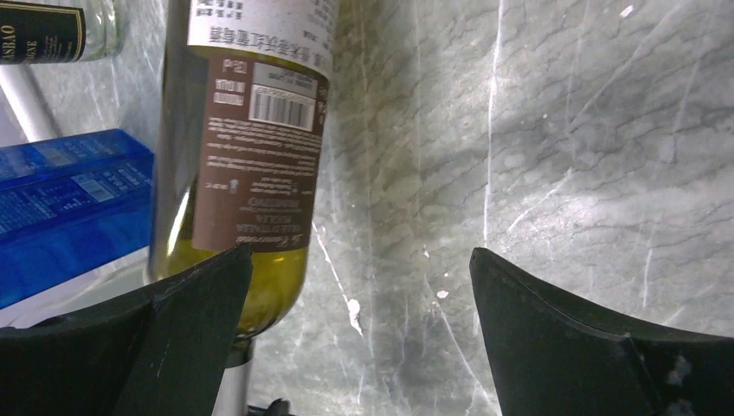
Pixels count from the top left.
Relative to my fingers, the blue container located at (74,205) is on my left.
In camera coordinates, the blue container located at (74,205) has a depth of twenty-eight centimetres.
